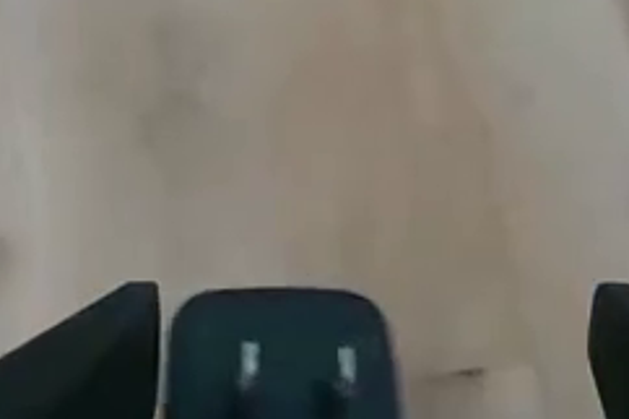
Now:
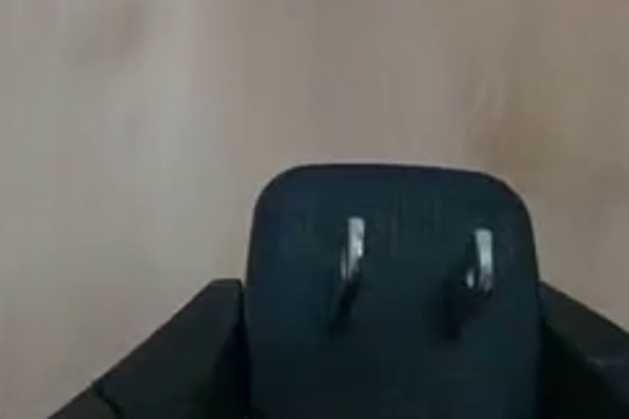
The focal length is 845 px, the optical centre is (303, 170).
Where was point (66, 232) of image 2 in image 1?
out of view
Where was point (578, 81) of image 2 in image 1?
[401, 283]
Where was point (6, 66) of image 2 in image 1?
out of view
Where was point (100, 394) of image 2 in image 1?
on the gripper
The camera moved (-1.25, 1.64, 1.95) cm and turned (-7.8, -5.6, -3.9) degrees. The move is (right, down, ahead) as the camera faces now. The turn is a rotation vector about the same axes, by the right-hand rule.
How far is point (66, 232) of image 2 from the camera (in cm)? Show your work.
Match in image 1: out of view, so can't triangulate
Depth ≈ 12.8 cm
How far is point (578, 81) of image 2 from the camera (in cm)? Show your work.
Match in image 1: (401, 283)
Lens distortion: small
Without the rotation = (401, 283) rotated by (7.8, 5.6, 3.9) degrees = (481, 177)
Disparity in x = 481 - 578 = -97 px
Pixels from centre = 481 - 303 = 178 px
Depth = (focal length * move right - pixels from centre * move ahead) / disparity = (845 * (-1.25) - 178 * 1.95) / (-97) = (-1056.25 - 347.1) / (-97) = -1403.35 / (-97) = 14.5 cm
